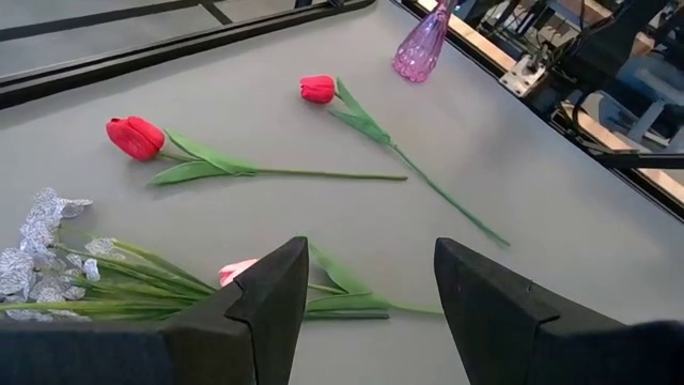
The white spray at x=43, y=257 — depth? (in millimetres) about 263 millimeters
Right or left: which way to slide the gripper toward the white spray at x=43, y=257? left
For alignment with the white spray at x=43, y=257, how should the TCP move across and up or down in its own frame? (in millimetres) 242 millimeters to the left; 79 millimeters down
